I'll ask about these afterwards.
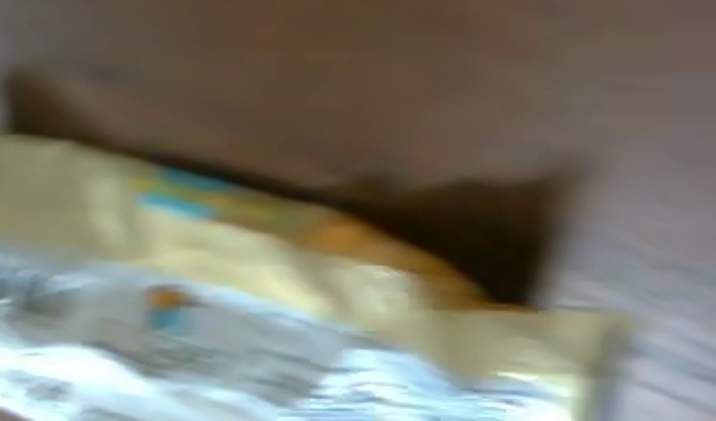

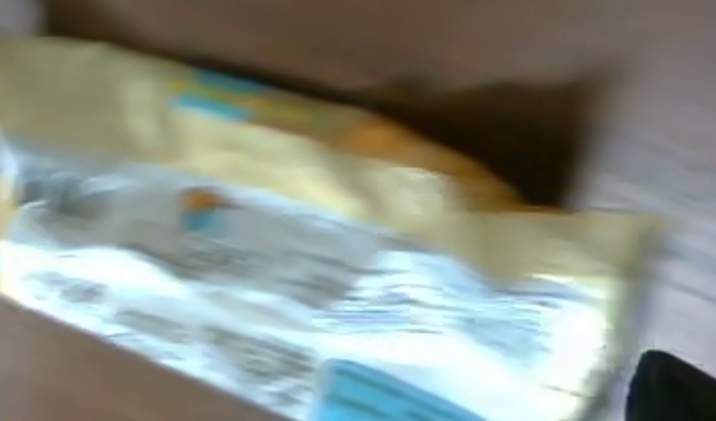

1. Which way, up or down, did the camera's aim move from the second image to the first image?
Up
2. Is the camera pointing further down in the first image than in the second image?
No
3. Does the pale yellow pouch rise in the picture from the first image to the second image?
Yes
